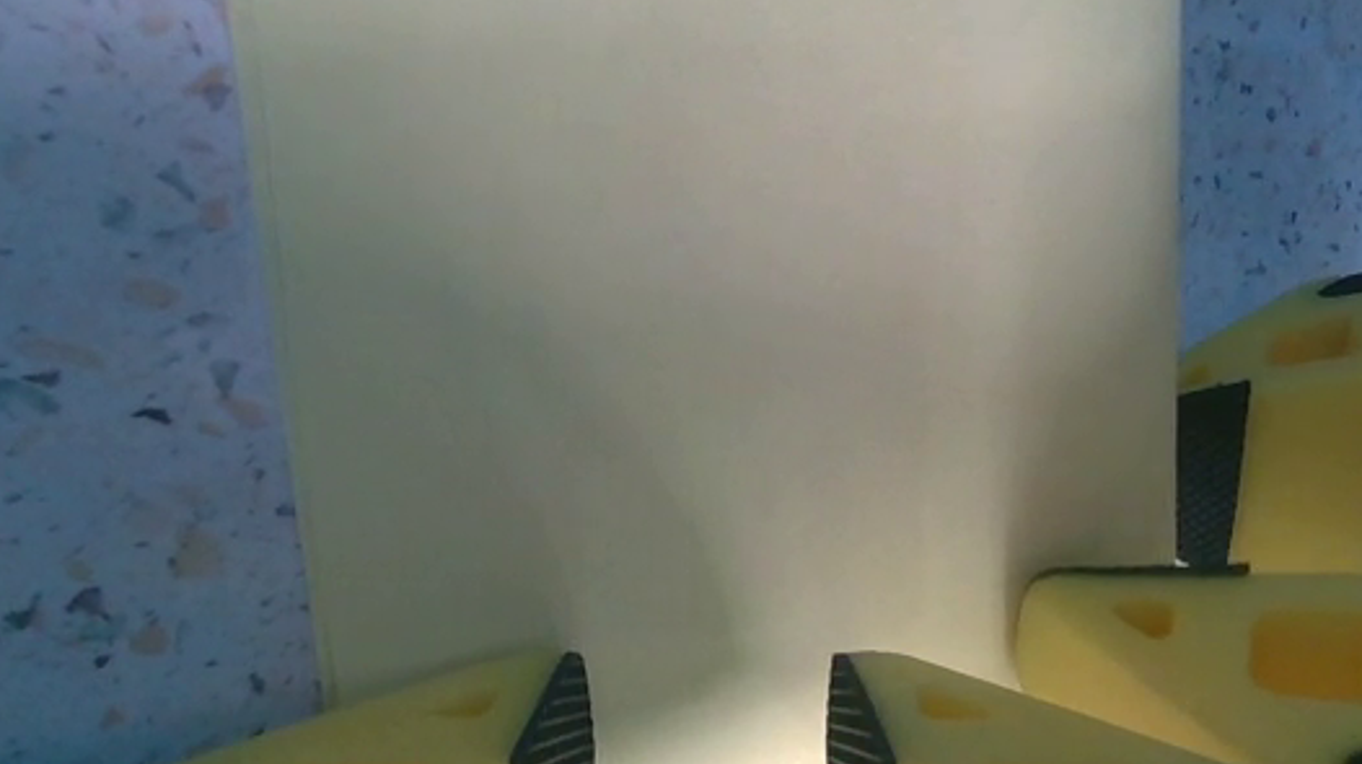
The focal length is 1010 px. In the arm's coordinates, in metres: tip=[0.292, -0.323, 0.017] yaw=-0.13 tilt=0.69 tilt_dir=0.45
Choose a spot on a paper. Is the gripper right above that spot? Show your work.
Paper: at (690, 179)
Spot straight below the gripper: (665, 674)
Offset right in the image: about 0.003 m
Offset up in the image: about 0.048 m
Image right, in the arm's axes = (cos(yaw), sin(yaw)) = (cos(-0.13), sin(-0.13)) = (0.992, -0.130)
Image up, in the arm's axes = (-sin(yaw), cos(yaw)) = (0.130, 0.992)
Move = offset right * image right + offset up * image up = 0.003 * (0.992, -0.130) + 0.048 * (0.130, 0.992) = (0.009, 0.047) m
New position = tip + move = (0.292, -0.323) + (0.009, 0.047) = (0.301, -0.276) m
Distance to move = sqrt(0.009^2 + 0.047^2) = 0.048 m
Lined up (within 0.02 m)? 0.048 >= 0.02, so no
